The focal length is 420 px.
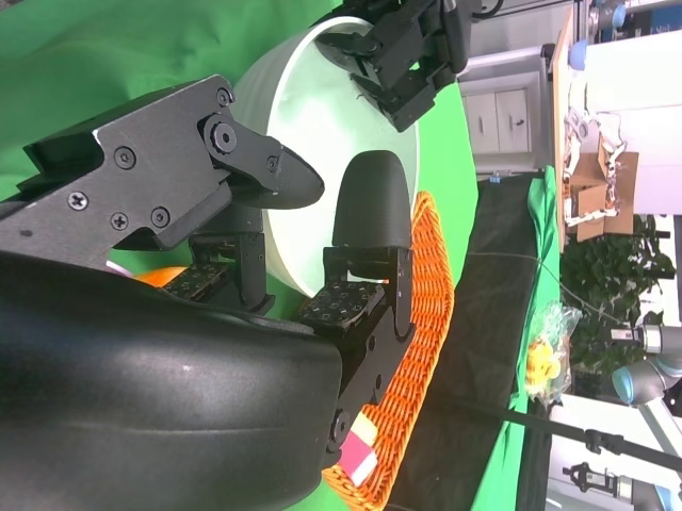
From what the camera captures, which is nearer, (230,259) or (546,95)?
(230,259)

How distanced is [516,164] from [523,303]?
4.499 feet

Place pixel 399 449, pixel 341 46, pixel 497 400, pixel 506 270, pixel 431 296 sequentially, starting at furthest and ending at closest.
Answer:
pixel 506 270, pixel 497 400, pixel 431 296, pixel 399 449, pixel 341 46

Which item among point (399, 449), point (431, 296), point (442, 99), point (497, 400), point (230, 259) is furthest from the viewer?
point (497, 400)

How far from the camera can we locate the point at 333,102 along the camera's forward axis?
0.33 metres

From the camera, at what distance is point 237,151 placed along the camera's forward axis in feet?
0.40

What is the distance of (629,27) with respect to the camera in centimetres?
232.6

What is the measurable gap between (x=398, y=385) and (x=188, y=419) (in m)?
0.41

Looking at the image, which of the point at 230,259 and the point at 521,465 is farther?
the point at 521,465

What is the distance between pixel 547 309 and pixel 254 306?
3.375 ft

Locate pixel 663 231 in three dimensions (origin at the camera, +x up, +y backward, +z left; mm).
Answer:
(221, -3938, -3048)

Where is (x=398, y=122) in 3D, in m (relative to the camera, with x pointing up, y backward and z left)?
(0.099, -0.312, -0.039)

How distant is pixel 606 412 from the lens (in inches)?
65.47

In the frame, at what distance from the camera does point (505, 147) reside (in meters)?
2.14

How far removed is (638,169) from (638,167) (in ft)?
0.05

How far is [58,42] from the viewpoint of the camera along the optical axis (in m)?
0.23

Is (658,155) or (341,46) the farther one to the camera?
(658,155)

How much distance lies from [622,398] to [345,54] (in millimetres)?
1630

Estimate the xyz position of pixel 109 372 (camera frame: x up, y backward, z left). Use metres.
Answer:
(-0.018, -0.062, 0.036)

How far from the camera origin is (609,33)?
2281mm

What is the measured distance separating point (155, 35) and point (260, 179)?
20.7 cm

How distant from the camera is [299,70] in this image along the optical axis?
0.965 feet

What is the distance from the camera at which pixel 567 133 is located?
194.7 centimetres
